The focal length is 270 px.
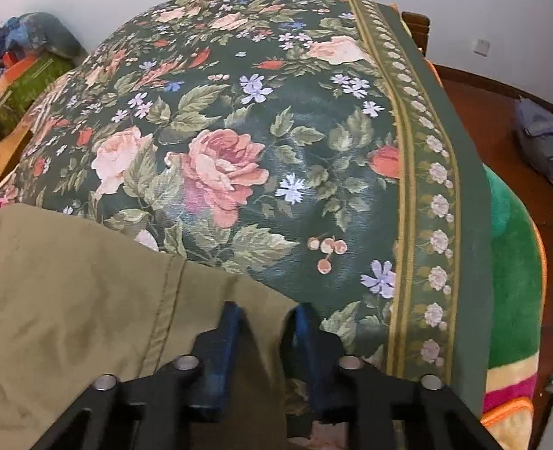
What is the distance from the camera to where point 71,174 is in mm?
176

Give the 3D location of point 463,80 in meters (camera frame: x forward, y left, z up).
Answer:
(1.071, -1.034, 0.819)

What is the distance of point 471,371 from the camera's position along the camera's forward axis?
10.4 centimetres

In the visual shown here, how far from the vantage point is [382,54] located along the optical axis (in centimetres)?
22.0

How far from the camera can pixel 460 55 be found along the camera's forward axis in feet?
3.191

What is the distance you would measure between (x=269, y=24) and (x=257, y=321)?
323 millimetres

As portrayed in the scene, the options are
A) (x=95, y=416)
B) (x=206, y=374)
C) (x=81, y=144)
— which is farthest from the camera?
(x=81, y=144)

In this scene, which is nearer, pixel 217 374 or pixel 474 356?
pixel 217 374

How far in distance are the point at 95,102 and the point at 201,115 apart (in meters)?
0.262

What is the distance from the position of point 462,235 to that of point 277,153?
13.0cm

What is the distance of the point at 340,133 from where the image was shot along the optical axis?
0.554 feet

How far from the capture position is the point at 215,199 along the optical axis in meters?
0.164

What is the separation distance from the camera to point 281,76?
0.194m

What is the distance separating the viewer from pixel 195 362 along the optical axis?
0.240 feet

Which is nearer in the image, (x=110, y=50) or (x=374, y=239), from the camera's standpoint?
(x=374, y=239)

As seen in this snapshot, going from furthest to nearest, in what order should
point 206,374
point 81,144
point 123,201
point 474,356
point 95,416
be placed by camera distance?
point 81,144 → point 123,201 → point 474,356 → point 206,374 → point 95,416

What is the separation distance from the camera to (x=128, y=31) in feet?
1.281

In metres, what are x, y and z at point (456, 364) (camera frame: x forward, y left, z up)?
(0.108, -0.099, -0.073)

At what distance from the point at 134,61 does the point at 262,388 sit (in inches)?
18.17

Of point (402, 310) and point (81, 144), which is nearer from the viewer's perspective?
point (402, 310)

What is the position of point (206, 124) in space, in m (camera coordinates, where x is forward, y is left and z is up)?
(0.180, 0.049, 0.072)

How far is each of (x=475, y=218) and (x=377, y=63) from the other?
16.3 cm

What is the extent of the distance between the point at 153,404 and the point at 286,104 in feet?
0.611
